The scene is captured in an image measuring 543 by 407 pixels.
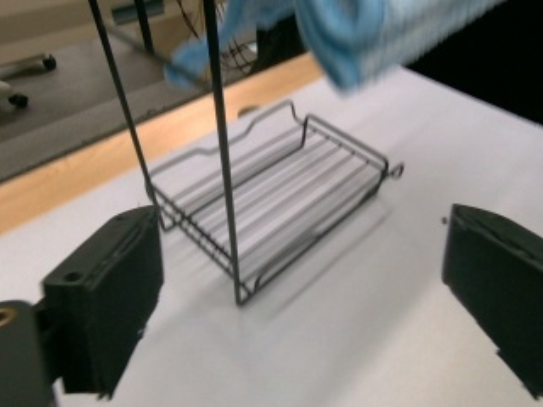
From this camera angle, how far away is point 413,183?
408 mm

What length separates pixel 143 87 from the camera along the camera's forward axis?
1.682 metres

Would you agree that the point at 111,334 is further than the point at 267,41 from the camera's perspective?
No

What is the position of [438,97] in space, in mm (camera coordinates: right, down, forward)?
(244, -155, 542)

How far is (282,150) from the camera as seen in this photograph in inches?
17.26

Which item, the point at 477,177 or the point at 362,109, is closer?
the point at 477,177

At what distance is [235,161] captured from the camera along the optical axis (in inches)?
16.52

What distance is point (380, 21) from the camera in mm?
184

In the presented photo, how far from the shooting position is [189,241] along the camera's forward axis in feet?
1.107

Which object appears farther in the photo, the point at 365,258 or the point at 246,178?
the point at 246,178

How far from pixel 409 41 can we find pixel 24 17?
52.53 inches

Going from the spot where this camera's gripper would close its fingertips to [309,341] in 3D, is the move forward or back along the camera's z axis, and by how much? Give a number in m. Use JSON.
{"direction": "forward", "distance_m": 0.164}

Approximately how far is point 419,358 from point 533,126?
0.398 meters

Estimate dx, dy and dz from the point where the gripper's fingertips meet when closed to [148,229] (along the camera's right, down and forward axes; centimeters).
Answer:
(-3.6, -0.1, -2.9)

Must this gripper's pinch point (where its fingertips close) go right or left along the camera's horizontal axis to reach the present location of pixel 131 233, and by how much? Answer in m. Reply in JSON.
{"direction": "left", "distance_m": 0.038}

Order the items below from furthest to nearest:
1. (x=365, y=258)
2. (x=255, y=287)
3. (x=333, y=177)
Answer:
(x=333, y=177), (x=365, y=258), (x=255, y=287)

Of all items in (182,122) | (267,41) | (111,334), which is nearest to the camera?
(111,334)

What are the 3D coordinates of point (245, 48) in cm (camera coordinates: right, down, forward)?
(-14.0, -81.9, 193.7)

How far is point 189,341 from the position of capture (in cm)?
27.3

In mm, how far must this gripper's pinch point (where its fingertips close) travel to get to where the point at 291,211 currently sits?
258

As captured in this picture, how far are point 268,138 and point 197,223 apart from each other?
15.6 centimetres

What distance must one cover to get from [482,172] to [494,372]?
0.782 feet

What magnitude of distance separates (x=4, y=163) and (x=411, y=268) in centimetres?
145.6

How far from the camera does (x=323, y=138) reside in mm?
459

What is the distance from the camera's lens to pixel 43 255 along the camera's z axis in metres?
0.317

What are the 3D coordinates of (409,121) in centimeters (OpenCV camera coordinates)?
(18.4, -11.0, 49.5)

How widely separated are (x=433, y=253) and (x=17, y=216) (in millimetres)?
412
